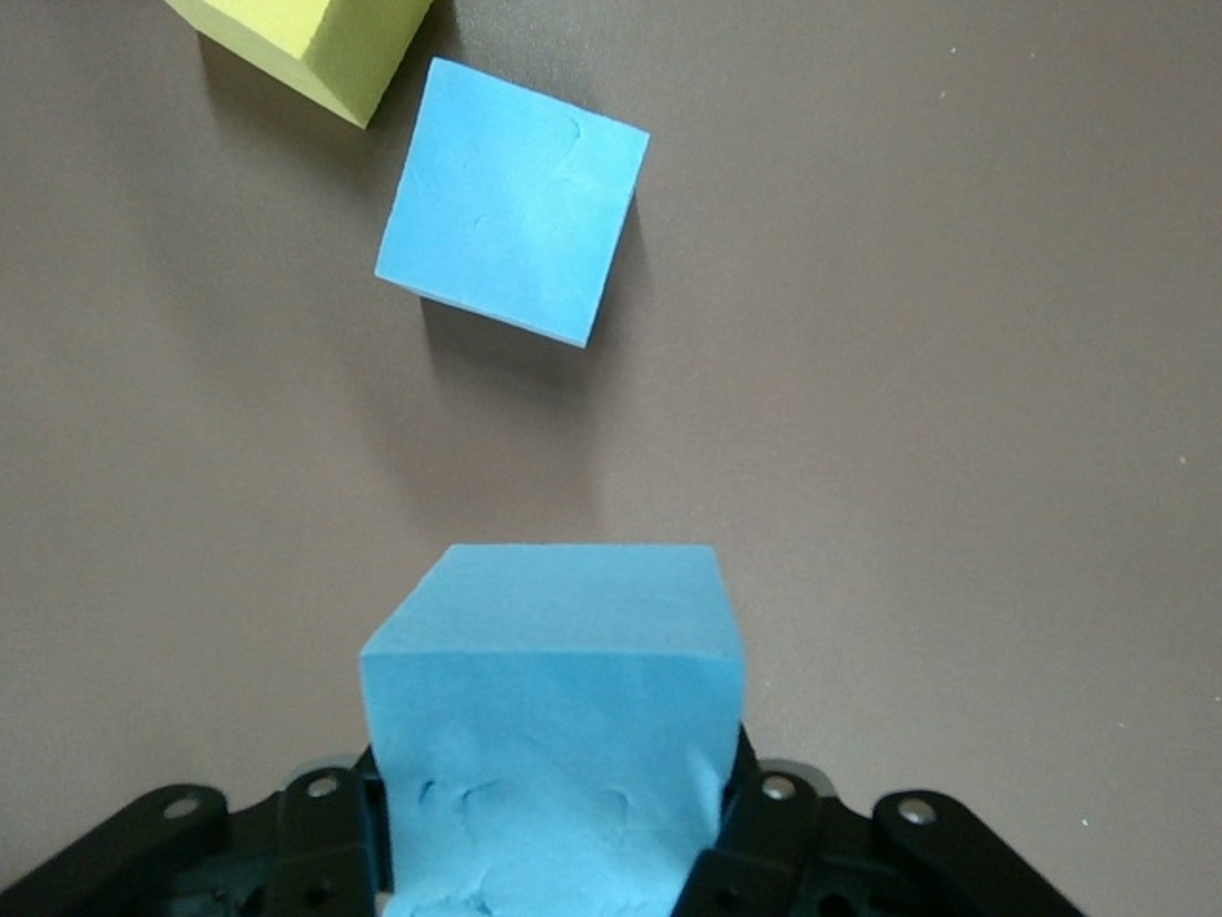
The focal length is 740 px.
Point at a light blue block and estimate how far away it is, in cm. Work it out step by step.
Pixel: (520, 180)
Edges: (474, 311), (543, 96)
Apparent size = √((543 - 474)² + (311 - 96)²) = 226 px
Physical size ≈ 6.0 cm
Depth = focal length · physical size / apparent size = 740 · 6.0 / 226 = 19.6 cm
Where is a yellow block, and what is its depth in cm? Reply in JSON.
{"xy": [337, 48], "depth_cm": 20.3}
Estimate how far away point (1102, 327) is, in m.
0.272
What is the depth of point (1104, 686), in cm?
29.2
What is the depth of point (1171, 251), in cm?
27.0
